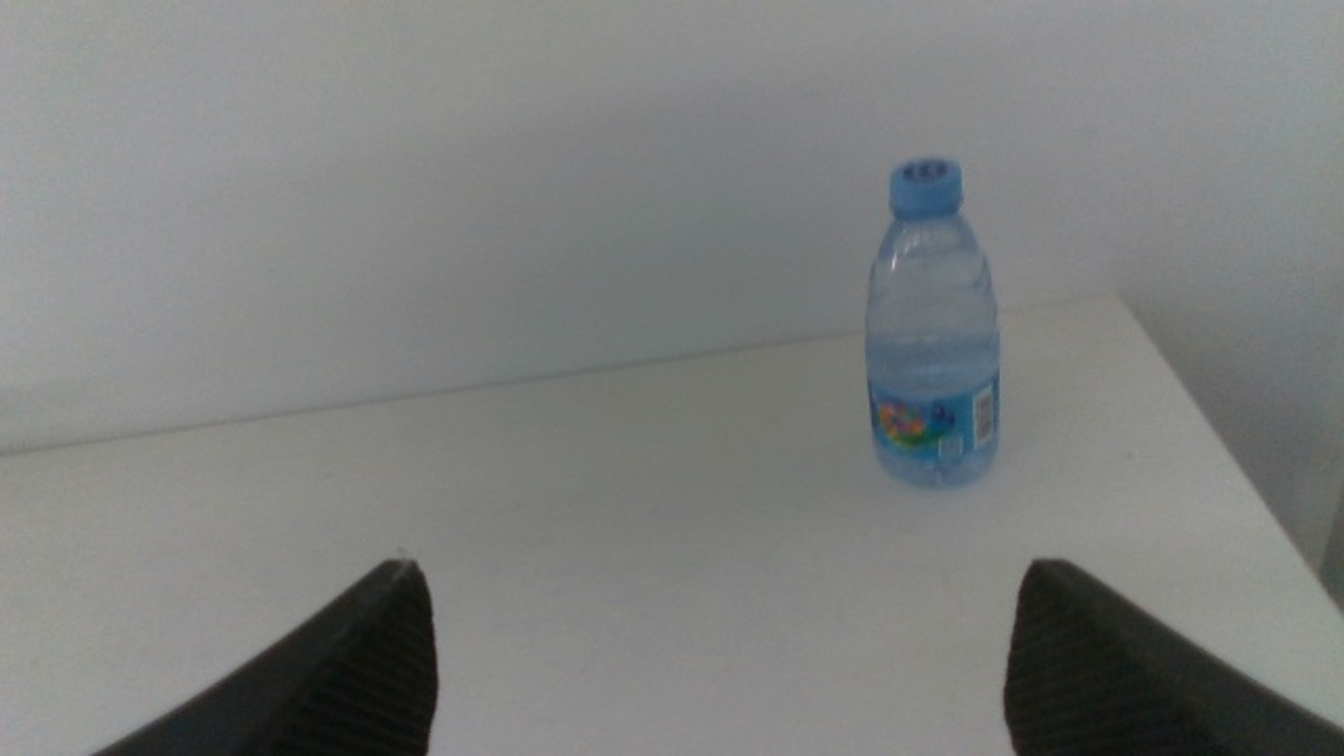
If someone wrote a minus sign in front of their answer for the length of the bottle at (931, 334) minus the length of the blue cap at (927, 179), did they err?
yes
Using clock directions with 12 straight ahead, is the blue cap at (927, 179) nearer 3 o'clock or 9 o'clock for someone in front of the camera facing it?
9 o'clock
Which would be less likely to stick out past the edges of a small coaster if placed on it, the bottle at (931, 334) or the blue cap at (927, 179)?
the blue cap
